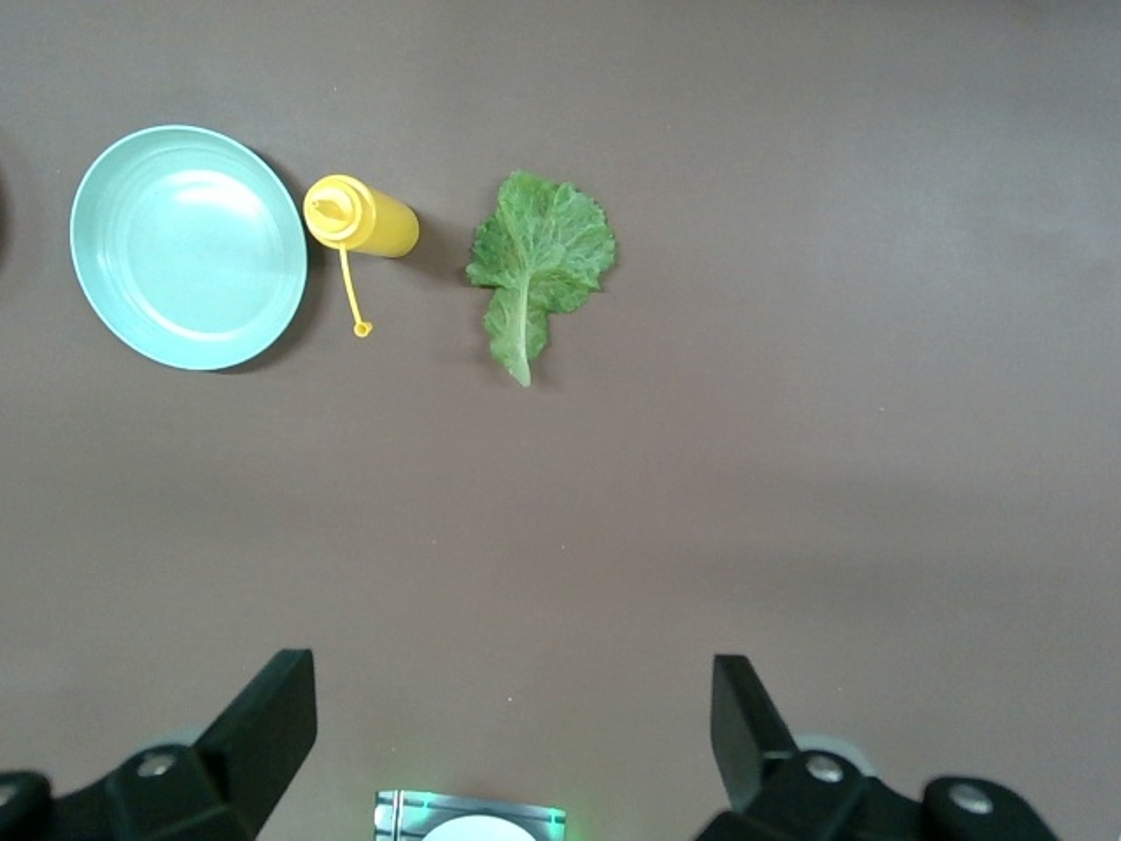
[request] Which side of the leaf, left or right in the image, would need padding to protect it from a sideways knock against the yellow squeeze bottle seen at (352,218)?
[reply] left
[request] Loading items starting from the right side of the image, is the yellow squeeze bottle seen at (352,218) loaded after or before the leaf?
[reply] after
